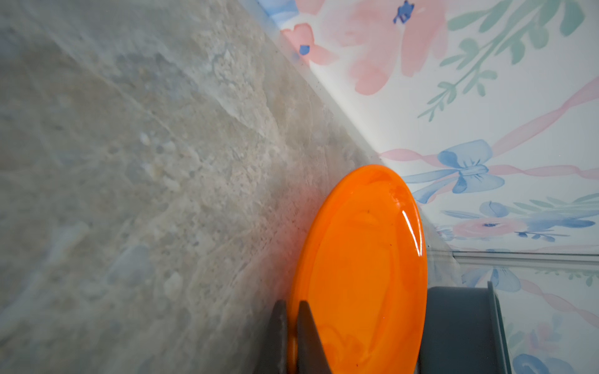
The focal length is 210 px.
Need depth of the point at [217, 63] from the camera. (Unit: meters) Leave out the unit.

0.093

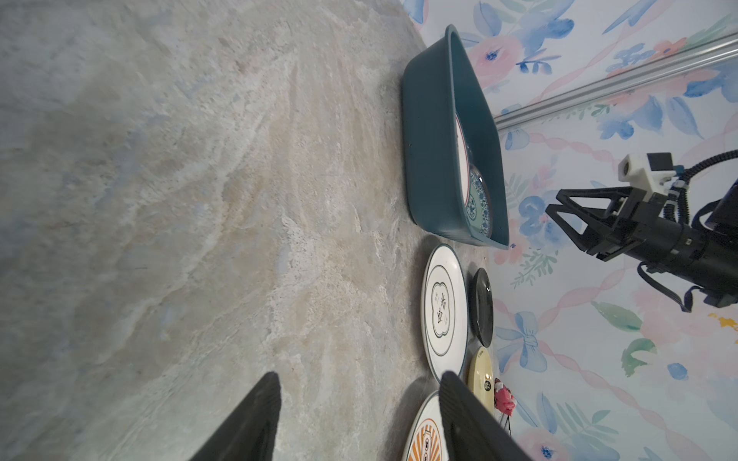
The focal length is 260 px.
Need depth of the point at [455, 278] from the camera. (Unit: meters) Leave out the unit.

0.421

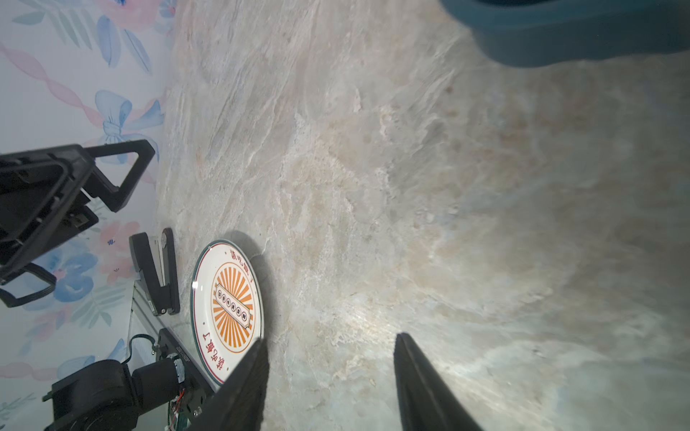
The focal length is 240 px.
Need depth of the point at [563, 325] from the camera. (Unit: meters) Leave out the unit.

0.138

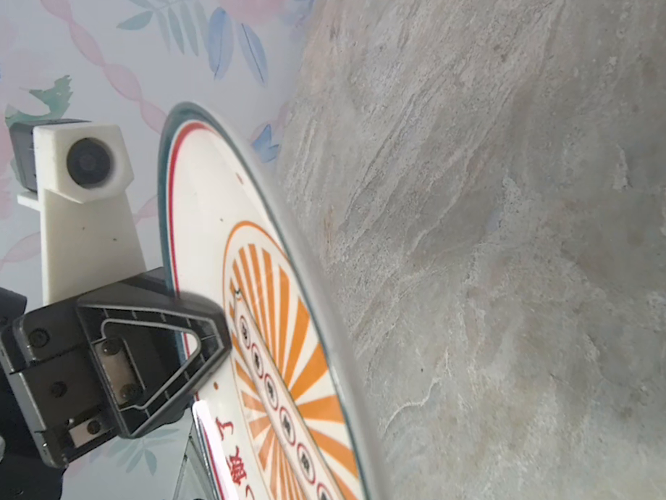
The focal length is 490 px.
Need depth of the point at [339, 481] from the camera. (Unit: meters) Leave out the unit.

0.118

